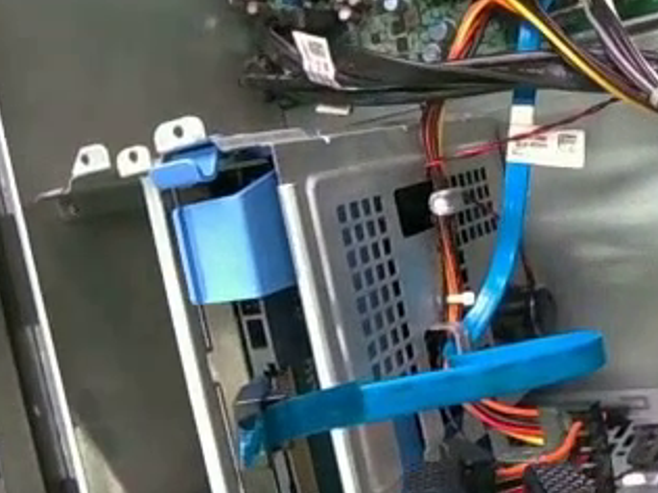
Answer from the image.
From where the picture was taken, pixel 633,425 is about 0.302 m away.
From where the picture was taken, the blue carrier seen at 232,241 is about 0.215 m away.
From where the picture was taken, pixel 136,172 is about 0.228 m away.
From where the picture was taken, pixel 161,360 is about 0.305 m away.
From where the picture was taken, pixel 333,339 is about 0.222 m away.
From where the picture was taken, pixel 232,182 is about 0.221 m away.
